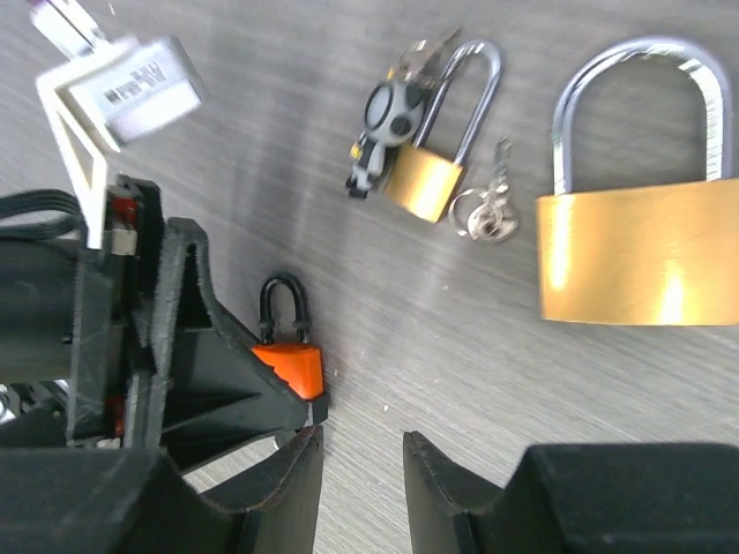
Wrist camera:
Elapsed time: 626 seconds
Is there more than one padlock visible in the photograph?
Yes, more than one padlock is visible.

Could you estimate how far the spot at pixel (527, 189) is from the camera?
The camera is 0.19 m from the spot at pixel (527, 189).

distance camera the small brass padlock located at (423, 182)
0.20 m.

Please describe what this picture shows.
The picture shows several padlocks and some keys on a grey wood-grain surface, viewed from above a gripper, with a black mechanical device at the left.

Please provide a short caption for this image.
Assorted padlocks on a grey surface

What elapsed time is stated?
626 seconds

